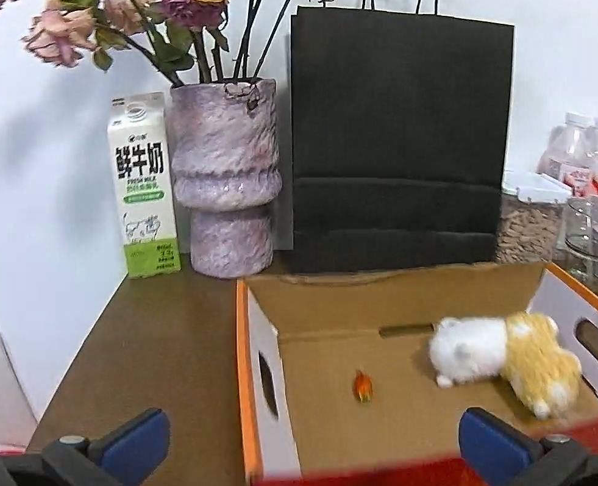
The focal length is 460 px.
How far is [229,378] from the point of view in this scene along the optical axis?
39.2 cm

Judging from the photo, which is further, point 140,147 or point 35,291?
point 35,291

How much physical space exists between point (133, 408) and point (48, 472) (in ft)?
1.00

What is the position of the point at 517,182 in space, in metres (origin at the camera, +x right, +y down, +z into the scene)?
(0.285, -0.086, 0.550)

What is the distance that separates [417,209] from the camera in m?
0.54

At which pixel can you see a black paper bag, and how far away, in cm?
(398, 136), 50.9 cm

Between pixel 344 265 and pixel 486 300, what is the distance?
183 mm

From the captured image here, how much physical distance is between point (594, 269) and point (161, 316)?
0.57 meters

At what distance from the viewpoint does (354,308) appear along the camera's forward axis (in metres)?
0.44

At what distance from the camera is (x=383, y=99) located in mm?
495

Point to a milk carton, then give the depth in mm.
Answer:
(144,185), 541 mm

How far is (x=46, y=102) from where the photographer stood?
589 mm

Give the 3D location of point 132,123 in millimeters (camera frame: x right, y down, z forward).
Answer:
(-200, -148, 513)

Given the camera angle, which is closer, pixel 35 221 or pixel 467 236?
pixel 467 236

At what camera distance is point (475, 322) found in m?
0.37

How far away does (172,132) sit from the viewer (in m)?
0.54

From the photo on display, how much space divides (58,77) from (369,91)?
446 millimetres

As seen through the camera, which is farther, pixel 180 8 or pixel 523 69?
pixel 523 69

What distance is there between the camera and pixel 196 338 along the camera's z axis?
45.1cm
